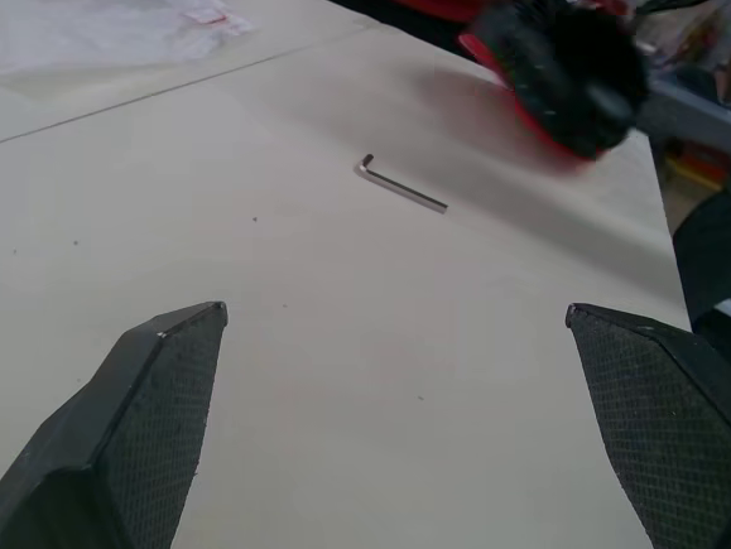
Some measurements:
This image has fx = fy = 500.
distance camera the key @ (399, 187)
Depth: 33.0cm.

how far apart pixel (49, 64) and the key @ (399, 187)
23.5cm or so.

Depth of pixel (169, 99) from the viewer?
It's roughly 32.8cm from the lens.

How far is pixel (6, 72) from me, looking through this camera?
Somewhere near 28.7cm.

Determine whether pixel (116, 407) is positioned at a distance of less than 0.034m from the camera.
no

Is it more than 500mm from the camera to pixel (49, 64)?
no

